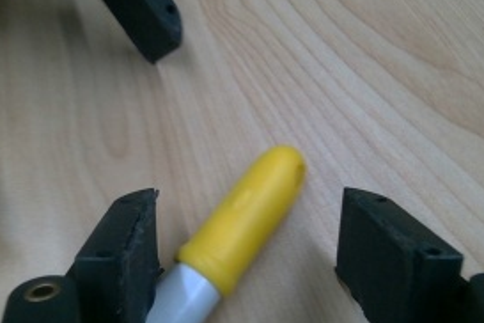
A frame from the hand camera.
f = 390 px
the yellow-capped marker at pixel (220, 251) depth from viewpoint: 9.3 centimeters
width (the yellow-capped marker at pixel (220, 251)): 1.5 centimeters
